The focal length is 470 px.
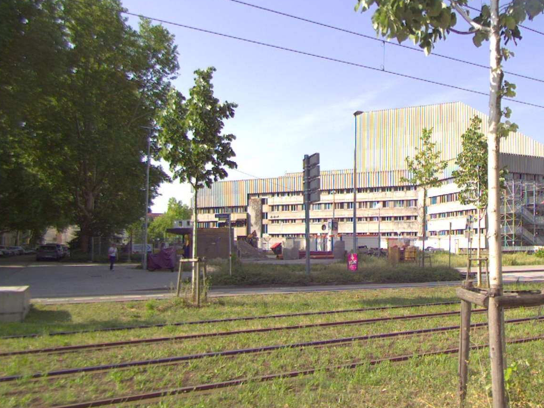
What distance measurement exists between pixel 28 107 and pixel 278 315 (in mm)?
40135

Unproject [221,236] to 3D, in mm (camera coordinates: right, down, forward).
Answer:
(-5008, 3323, 49315)

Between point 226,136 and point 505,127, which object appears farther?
point 226,136

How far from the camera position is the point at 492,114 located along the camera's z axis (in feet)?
10.6

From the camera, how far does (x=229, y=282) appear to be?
772 inches

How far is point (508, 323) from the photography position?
8.00 m

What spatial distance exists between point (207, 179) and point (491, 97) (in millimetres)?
9212

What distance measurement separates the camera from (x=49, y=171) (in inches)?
2105

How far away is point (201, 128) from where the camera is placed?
11742mm

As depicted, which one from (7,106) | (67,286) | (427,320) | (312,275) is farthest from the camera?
(7,106)

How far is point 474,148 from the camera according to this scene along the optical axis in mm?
15966

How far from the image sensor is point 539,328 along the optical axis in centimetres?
757

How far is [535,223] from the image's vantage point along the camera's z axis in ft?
232

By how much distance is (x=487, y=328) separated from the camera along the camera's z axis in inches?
304

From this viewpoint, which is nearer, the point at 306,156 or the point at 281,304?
the point at 281,304

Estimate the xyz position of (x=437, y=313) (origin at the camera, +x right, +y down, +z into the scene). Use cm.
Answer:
(358, 227, 959)

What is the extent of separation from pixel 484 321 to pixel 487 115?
626 centimetres

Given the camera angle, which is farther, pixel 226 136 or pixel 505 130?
pixel 226 136

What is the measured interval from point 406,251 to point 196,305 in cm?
2750

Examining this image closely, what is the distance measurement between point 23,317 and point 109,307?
1.66 meters

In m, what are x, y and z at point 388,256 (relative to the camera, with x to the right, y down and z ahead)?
(8.92, 3.87, 34.79)

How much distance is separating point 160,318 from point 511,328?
6755 mm

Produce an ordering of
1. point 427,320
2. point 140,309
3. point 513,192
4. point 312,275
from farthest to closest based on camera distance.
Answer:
1. point 513,192
2. point 312,275
3. point 140,309
4. point 427,320
